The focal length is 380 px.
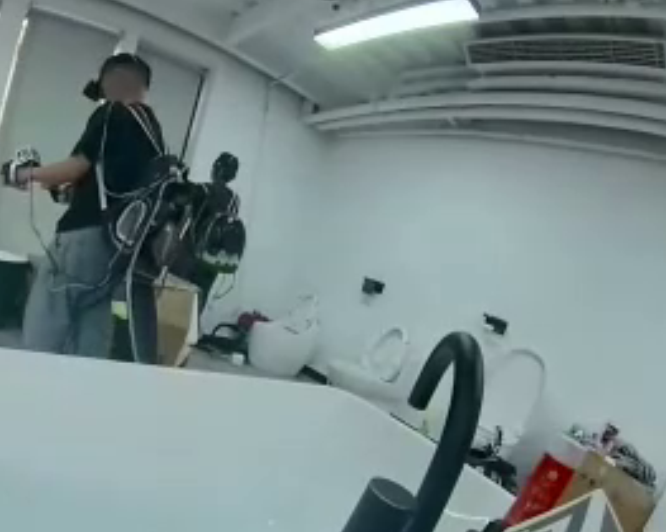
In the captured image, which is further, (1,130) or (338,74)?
(338,74)

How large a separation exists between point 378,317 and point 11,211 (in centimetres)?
434.6

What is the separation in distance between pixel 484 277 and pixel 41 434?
429.4 centimetres

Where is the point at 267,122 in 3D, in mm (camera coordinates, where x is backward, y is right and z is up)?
(-5319, -781, 1944)

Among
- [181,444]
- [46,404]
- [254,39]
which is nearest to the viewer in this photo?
[46,404]

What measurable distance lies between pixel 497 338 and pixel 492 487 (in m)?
3.05

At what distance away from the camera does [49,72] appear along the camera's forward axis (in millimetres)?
3362

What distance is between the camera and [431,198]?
16.088 feet

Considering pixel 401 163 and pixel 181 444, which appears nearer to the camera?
pixel 181 444

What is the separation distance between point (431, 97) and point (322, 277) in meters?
2.54

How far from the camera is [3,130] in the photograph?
304.7 centimetres

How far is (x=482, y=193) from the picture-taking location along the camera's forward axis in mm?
4566

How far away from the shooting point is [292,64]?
507.4 centimetres

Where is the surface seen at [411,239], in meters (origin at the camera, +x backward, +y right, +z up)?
(-4.895, 0.914, 0.317)

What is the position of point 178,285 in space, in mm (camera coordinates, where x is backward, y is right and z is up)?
(-2514, -1030, -98)

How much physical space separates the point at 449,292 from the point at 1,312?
446.3 centimetres

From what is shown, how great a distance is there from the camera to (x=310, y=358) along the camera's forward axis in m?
4.94

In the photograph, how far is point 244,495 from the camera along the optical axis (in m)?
1.02

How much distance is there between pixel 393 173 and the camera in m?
5.30

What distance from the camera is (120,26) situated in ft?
12.45

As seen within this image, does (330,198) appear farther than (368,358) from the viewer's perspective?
Yes

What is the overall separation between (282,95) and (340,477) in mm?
5303

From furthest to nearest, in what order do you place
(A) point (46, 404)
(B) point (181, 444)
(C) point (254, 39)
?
1. (C) point (254, 39)
2. (B) point (181, 444)
3. (A) point (46, 404)
